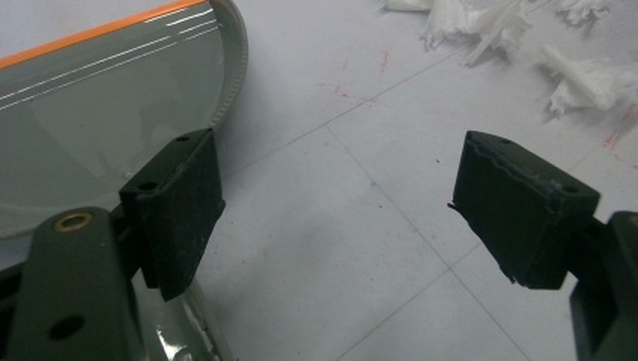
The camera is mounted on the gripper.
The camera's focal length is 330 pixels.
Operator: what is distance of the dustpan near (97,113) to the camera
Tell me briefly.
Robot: Around 17.4 centimeters.
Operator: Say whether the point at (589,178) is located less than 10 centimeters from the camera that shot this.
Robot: Nope
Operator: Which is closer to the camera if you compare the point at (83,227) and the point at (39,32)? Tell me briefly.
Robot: Closer: the point at (83,227)
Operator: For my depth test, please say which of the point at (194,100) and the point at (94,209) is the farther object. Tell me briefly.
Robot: The point at (194,100), by depth.
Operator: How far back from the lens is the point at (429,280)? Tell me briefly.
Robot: 13.7 centimeters or so.
